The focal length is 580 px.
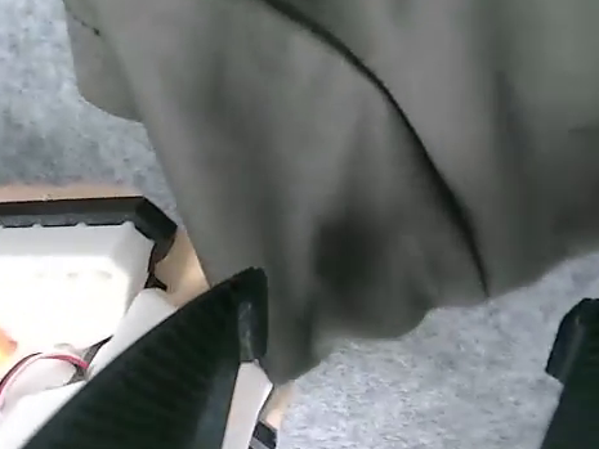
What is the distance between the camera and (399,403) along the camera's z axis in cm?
19.8

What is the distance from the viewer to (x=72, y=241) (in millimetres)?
167

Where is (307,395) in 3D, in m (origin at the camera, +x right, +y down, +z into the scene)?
(0.003, 0.059, 0.206)

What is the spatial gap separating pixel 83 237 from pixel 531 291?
123 millimetres

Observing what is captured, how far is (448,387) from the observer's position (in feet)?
0.615

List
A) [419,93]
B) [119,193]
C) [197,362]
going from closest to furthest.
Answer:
[197,362]
[419,93]
[119,193]

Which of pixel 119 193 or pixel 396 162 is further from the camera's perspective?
pixel 119 193

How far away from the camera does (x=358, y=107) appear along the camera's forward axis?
0.130 meters

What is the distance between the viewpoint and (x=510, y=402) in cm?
18.6

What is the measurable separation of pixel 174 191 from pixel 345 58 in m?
0.062

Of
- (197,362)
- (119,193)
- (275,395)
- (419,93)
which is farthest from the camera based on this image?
(275,395)

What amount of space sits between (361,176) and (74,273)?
84 mm

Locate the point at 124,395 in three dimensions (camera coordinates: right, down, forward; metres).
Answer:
(-0.027, 0.026, 0.091)

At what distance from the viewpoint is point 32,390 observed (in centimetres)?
17.7

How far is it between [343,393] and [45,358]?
0.096 metres

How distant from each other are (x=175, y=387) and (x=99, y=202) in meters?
0.085

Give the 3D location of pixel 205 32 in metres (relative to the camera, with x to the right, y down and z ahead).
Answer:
(-0.021, -0.042, 0.125)

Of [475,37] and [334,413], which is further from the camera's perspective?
[334,413]

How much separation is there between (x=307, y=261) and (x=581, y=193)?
0.233 feet

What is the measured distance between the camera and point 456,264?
0.502 feet

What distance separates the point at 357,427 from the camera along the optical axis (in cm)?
21.3

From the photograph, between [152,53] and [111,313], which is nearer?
[152,53]

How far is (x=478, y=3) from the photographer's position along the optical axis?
0.110 m
